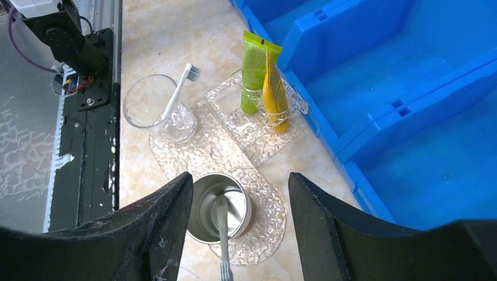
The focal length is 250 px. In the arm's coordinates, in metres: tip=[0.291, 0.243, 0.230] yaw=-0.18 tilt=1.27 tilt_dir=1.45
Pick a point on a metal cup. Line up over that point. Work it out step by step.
Metal cup: at (214, 184)
Where the gripper would land: (273, 217)
Offset right in the picture: about -0.065 m
Offset up in the picture: about 0.035 m
Picture right, in the arm's axes = (cos(yaw), sin(yaw)) = (cos(-0.18), sin(-0.18)) = (0.984, -0.179)
Picture up, in the arm's axes = (-sin(yaw), cos(yaw)) = (0.179, 0.984)
Move = offset right * picture right + offset up * picture up = -0.065 * (0.984, -0.179) + 0.035 * (0.179, 0.984) = (-0.058, 0.046) m
New position = tip + move = (0.291, 0.243) + (-0.058, 0.046) = (0.233, 0.289) m
Distance to move = sqrt((-0.058)^2 + 0.046^2) = 0.074 m
Lined up to begin with (within 0.02 m)? 0.074 >= 0.02, so no
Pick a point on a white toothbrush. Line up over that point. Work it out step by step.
White toothbrush: at (192, 71)
Where the gripper would land: (273, 217)
Offset right in the picture: about -0.067 m
Offset up in the picture: about 0.135 m
Picture right, in the arm's axes = (cos(yaw), sin(yaw)) = (cos(-0.18), sin(-0.18)) = (0.984, -0.179)
Picture up, in the arm's axes = (-sin(yaw), cos(yaw)) = (0.179, 0.984)
Move = offset right * picture right + offset up * picture up = -0.067 * (0.984, -0.179) + 0.135 * (0.179, 0.984) = (-0.042, 0.145) m
New position = tip + move = (0.291, 0.243) + (-0.042, 0.145) = (0.249, 0.388) m
Distance to move = sqrt((-0.042)^2 + 0.145^2) = 0.151 m
Lined up to begin with (within 0.02 m)? 0.151 >= 0.02, so no
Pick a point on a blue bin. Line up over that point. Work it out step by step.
Blue bin: at (380, 57)
Where the gripper would land: (273, 217)
Offset right in the picture: about 0.178 m
Offset up in the picture: about 0.237 m
Picture right, in the arm's axes = (cos(yaw), sin(yaw)) = (cos(-0.18), sin(-0.18)) = (0.984, -0.179)
Picture up, in the arm's axes = (-sin(yaw), cos(yaw)) = (0.179, 0.984)
Move = offset right * picture right + offset up * picture up = 0.178 * (0.984, -0.179) + 0.237 * (0.179, 0.984) = (0.218, 0.201) m
New position = tip + move = (0.291, 0.243) + (0.218, 0.201) = (0.509, 0.444) m
Distance to move = sqrt(0.218^2 + 0.201^2) = 0.297 m
Lined up to begin with (within 0.02 m)? 0.297 >= 0.02, so no
